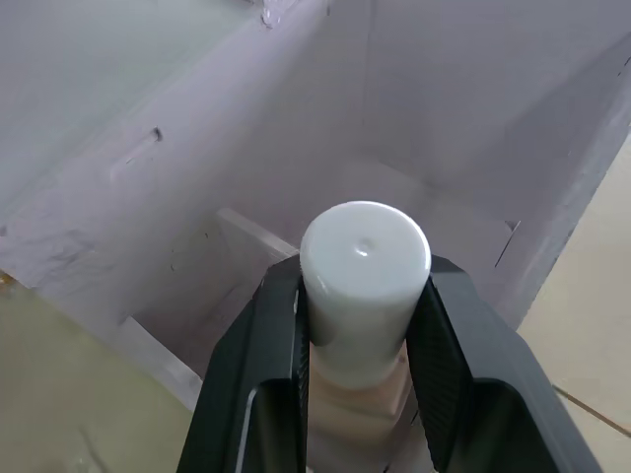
Need depth of the spot at pixel (161,298) from the camera. Tell me briefly.

Around 160 mm.

What depth does the camera see the spot at pixel (277,268) at? Tell me briefly.

85 mm from the camera.

Distance from camera: which is greater, the spot at pixel (154,158) or the spot at pixel (376,75)? Answer in a sentence.

The spot at pixel (376,75) is deeper.

I want to know how far the spot at pixel (213,99) is from the camera. Answer in a sentence.

Its depth is about 139 mm.

